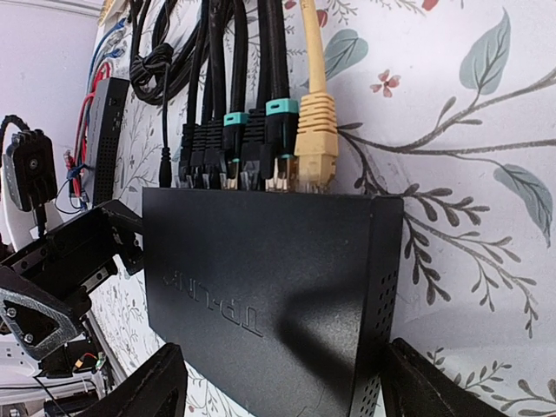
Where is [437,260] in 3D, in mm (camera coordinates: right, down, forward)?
(51, 17, 85)

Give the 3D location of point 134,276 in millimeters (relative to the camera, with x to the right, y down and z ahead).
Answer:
(-150, 72, 276)

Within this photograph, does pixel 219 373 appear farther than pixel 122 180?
No

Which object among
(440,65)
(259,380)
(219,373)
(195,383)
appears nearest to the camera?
(440,65)

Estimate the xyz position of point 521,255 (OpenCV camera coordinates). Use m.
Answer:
(0.071, 0.014, 0.066)

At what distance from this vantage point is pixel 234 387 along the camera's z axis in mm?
117

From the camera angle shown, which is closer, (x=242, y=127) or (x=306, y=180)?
(x=306, y=180)

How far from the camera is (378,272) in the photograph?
7.8cm

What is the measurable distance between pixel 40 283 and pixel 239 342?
173mm

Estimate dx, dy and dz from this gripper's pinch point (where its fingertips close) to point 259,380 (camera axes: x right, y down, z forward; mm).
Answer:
(-9, 17, 11)

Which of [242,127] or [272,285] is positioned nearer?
[272,285]

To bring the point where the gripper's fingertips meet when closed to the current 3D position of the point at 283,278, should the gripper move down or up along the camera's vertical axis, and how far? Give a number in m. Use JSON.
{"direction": "up", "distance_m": 0.029}

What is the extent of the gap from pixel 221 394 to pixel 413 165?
18.3cm

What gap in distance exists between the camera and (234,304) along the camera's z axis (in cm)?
11.2

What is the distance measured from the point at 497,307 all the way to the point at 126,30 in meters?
0.497

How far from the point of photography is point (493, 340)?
2.74 inches

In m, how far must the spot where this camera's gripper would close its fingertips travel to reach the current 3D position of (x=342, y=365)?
0.023

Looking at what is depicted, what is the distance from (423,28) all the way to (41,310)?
221 mm

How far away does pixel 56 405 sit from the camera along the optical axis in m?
0.562

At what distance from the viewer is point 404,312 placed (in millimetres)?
92

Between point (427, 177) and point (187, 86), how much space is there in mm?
176

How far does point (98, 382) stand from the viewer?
59.0 cm

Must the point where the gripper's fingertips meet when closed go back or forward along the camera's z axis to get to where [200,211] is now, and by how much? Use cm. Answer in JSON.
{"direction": "forward", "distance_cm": 3.3}

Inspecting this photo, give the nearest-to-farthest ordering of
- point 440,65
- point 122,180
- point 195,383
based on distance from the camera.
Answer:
point 440,65
point 195,383
point 122,180

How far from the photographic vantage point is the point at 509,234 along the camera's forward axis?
0.069 meters

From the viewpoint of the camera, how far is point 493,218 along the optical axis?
73 millimetres

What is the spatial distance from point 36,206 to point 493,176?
0.816 ft
